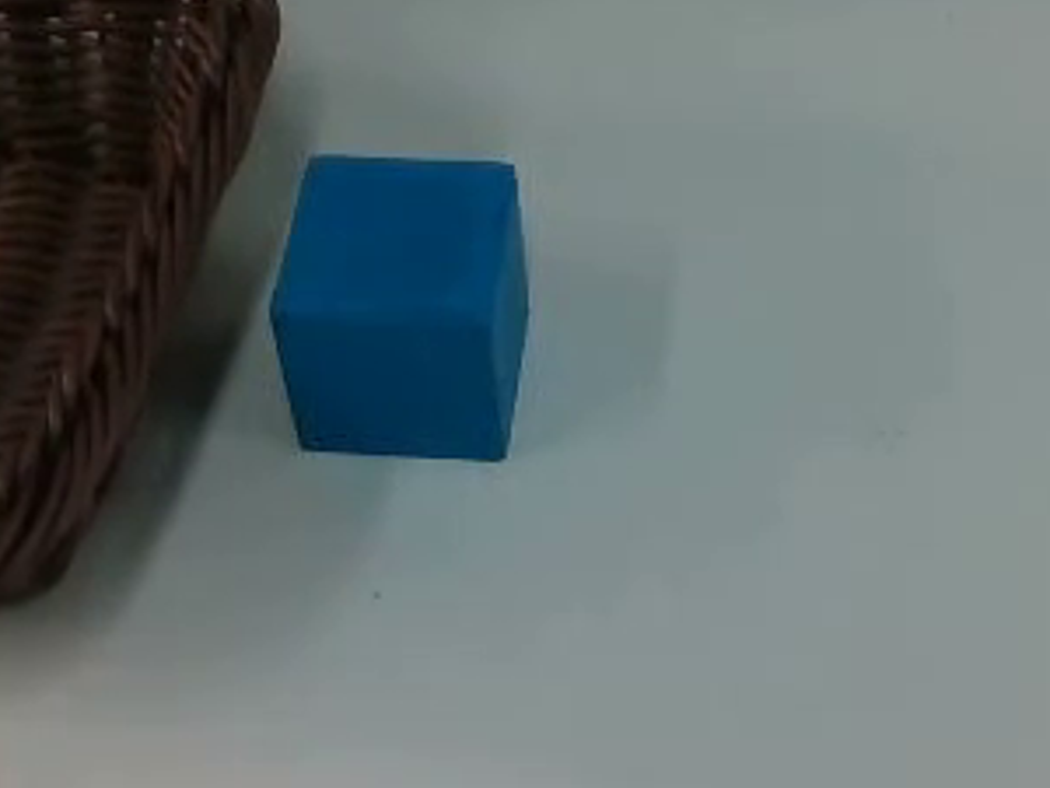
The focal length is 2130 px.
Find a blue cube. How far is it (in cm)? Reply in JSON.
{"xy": [407, 306], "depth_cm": 46.1}
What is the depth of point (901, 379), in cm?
50.5
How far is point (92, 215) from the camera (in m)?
0.532
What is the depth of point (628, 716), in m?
0.450
